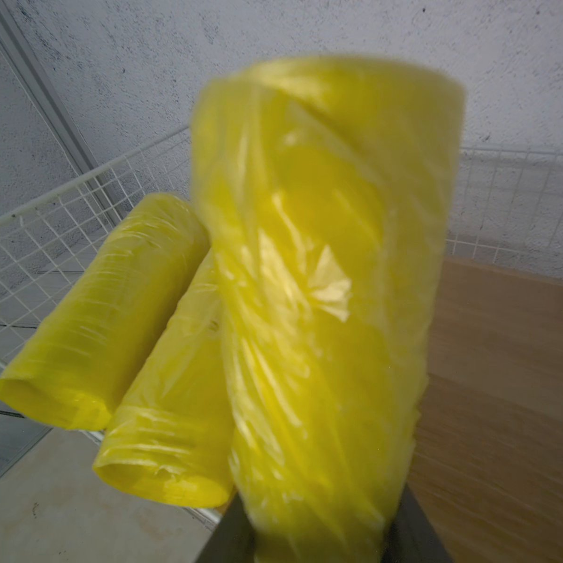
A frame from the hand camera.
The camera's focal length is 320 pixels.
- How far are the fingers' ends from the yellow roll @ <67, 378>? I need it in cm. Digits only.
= 12.1
